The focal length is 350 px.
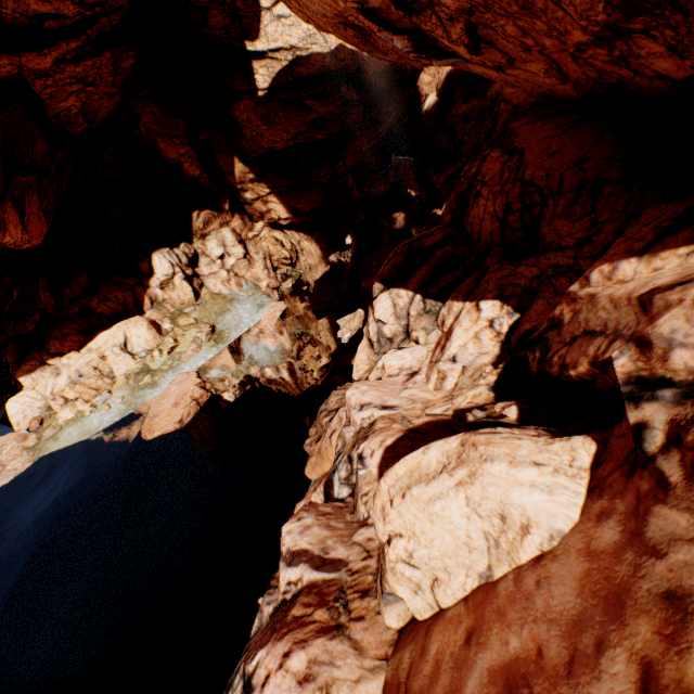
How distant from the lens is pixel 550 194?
31.4ft

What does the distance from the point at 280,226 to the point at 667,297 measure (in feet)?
103

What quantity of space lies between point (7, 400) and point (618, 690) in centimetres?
4108

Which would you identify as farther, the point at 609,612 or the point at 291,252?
the point at 291,252

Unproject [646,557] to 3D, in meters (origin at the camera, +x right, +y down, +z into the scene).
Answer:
(2.25, 1.58, 2.61)

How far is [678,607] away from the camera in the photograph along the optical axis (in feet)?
7.39

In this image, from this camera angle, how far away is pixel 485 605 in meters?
3.57

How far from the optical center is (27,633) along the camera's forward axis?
12.7m

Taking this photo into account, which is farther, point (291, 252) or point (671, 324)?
point (291, 252)

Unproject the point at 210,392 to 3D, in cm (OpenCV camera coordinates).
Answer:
(-840, 278, 2141)

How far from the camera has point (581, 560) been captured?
3.02 meters

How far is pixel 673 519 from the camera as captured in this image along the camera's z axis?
2.66m

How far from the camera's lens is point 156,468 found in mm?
17469

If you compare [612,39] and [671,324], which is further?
[612,39]

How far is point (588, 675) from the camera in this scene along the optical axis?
2.35 metres

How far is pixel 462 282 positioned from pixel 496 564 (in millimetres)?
8791

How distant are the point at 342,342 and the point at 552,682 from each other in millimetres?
19054

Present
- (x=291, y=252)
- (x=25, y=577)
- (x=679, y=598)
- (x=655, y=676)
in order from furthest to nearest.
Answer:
(x=291, y=252)
(x=25, y=577)
(x=679, y=598)
(x=655, y=676)

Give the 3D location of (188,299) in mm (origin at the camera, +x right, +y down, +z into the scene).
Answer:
(-12504, -3713, 27312)

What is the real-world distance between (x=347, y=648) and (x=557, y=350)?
5.45m

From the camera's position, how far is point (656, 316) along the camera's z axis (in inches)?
155

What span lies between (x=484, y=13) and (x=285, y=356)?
58.2 feet

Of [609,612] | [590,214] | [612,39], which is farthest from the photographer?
[590,214]
